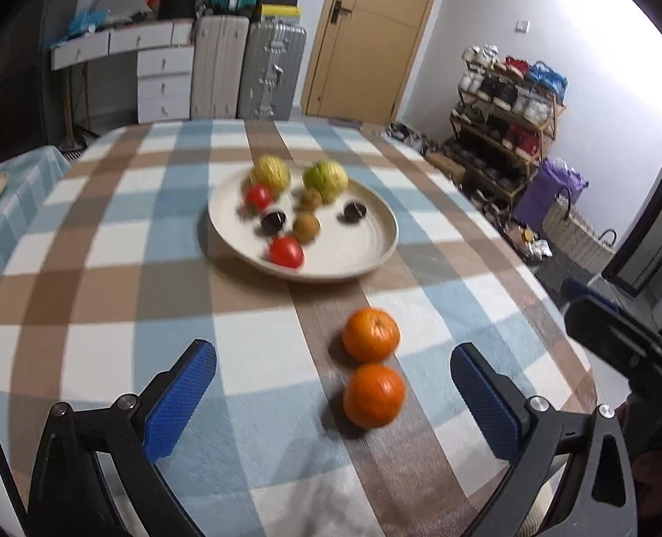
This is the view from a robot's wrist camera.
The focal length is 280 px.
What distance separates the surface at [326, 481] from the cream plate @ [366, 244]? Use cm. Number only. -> 23
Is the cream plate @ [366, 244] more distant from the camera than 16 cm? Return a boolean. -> true
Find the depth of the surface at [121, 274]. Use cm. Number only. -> 20
